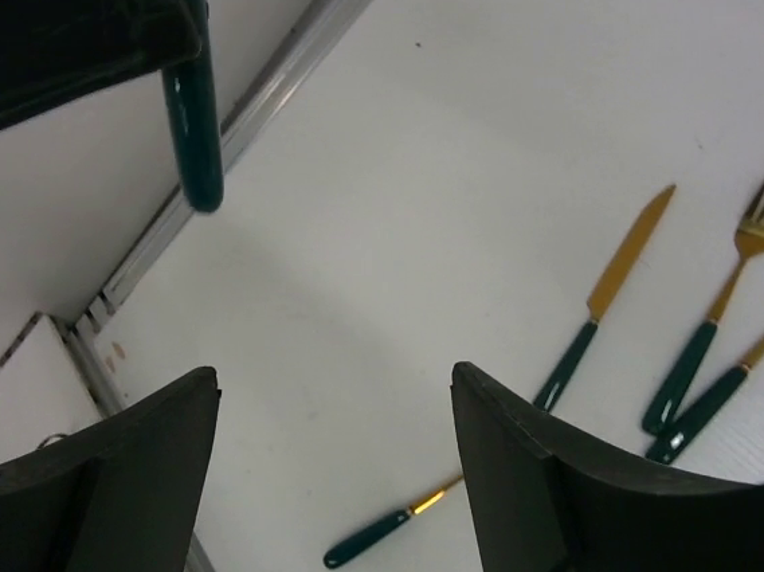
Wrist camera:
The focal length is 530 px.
### Should the camera pan left to bring the utensil at (x=757, y=235) to the centre of the shot?
no

### Would moving the utensil at (x=757, y=235) leftward in the camera view bring it horizontally closer to the green-handled gold spoon at (x=348, y=548)?
yes

